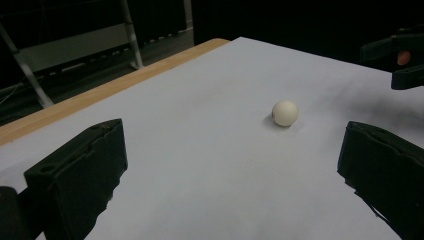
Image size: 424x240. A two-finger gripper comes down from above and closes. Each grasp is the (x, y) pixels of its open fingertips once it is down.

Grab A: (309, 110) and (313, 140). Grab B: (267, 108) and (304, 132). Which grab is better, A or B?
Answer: B

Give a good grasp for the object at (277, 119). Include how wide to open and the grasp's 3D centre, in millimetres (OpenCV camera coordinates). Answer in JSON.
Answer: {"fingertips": [[260, 116], [307, 124]], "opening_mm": 71, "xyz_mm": [111, 1, 339]}

